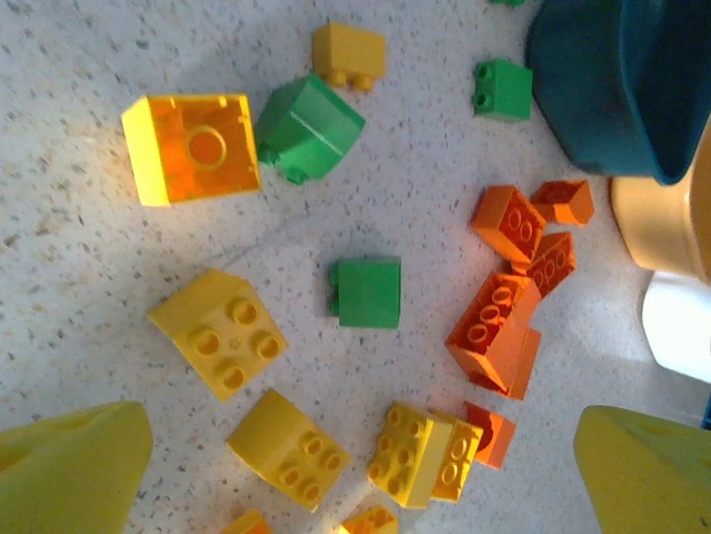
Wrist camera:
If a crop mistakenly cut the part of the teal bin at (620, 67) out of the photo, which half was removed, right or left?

Right

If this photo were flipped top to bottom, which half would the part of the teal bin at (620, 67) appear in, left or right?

Right

